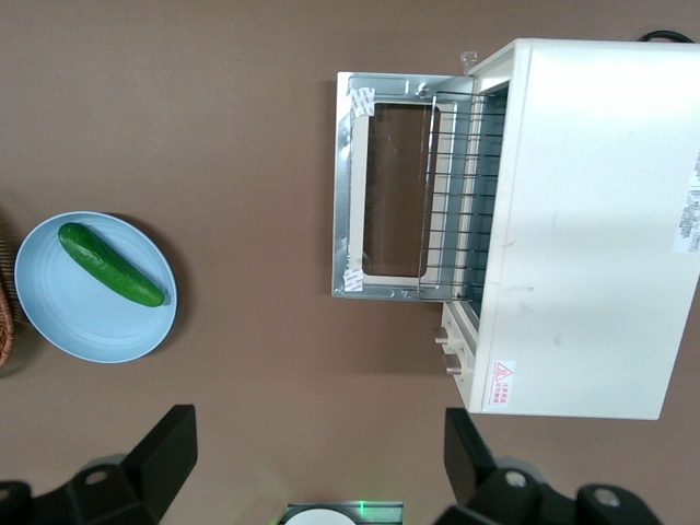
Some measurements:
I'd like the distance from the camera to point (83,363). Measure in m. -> roughly 0.647 m
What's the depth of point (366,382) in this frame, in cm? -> roughly 66.3 cm
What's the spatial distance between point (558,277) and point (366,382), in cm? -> roughly 36.3 cm
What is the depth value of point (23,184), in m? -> roughly 0.570 m
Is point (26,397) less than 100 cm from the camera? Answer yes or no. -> yes
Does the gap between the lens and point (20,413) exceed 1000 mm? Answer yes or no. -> no
